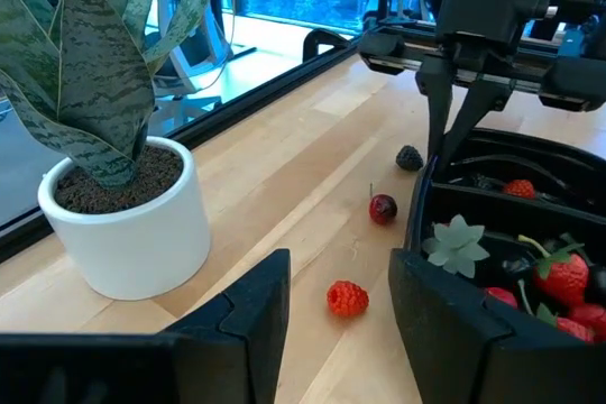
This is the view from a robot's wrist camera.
the raspberry at [348, 296] distance along gripper axis: 10.0 centimeters
the blackberry at [410, 158] distance along gripper axis: 25.3 centimeters
the cherry at [384, 208] distance along gripper axis: 18.2 centimeters
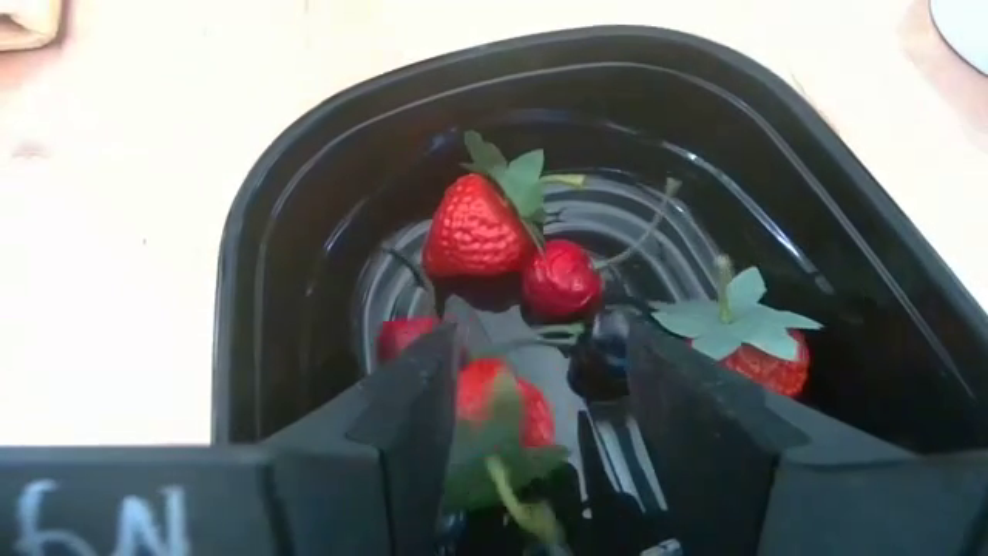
the round red berry at [559, 283] distance along gripper axis: 3.7 centimeters
the strawberry at [499, 410] distance along gripper axis: 1.1 centimeters
the produce at [471, 230] distance along gripper axis: 4.3 centimeters
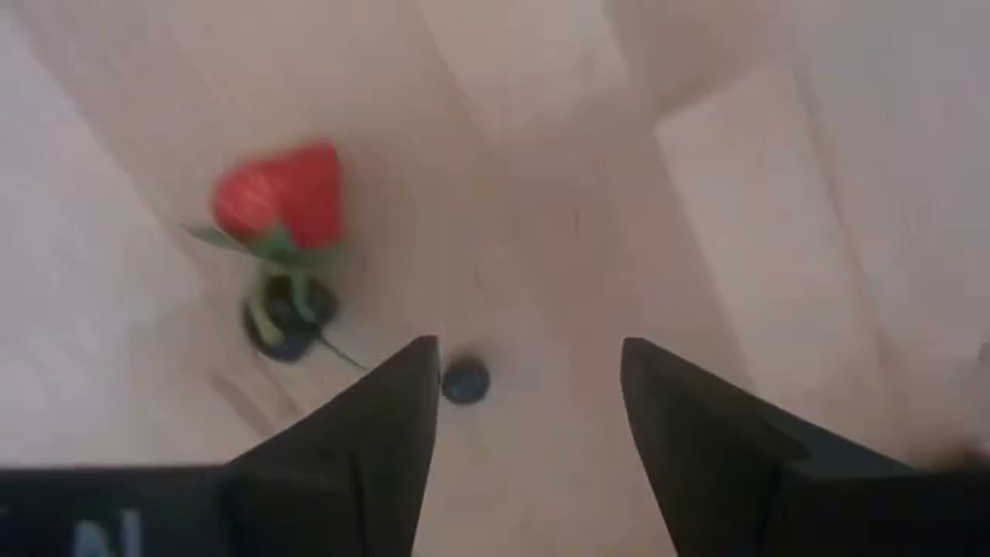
the loose strawberry at [283, 195] distance along gripper axis: 2.5 centimeters
